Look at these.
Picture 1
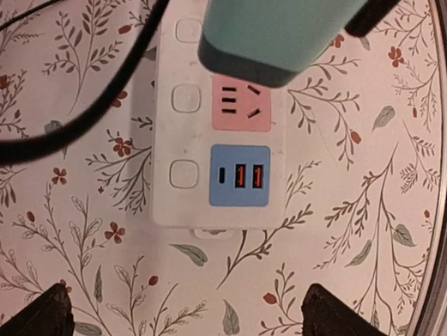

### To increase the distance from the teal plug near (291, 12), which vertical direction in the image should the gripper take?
down

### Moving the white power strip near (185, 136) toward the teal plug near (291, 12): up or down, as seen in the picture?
up

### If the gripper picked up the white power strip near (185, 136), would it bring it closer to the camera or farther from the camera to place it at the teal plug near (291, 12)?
closer

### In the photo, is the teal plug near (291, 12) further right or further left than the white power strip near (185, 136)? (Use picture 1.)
right

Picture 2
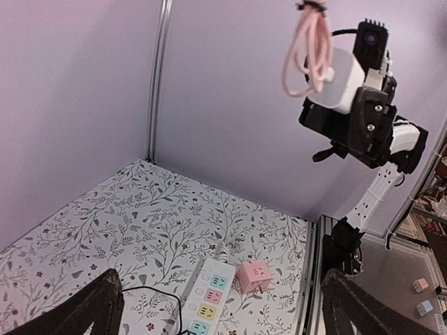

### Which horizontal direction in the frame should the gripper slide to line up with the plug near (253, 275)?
right

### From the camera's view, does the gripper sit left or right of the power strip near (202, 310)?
right

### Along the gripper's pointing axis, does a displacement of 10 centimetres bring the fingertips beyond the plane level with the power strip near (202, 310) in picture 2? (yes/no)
no

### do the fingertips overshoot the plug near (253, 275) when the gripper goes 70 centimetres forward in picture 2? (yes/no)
yes

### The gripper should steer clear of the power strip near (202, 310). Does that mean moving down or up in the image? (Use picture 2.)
up

